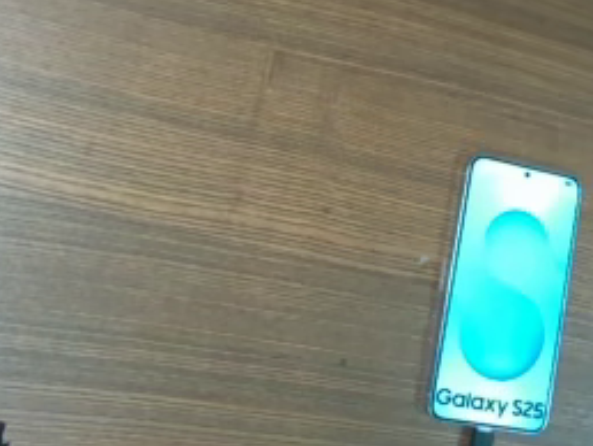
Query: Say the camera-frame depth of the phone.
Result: 417mm
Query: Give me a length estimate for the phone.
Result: 145mm
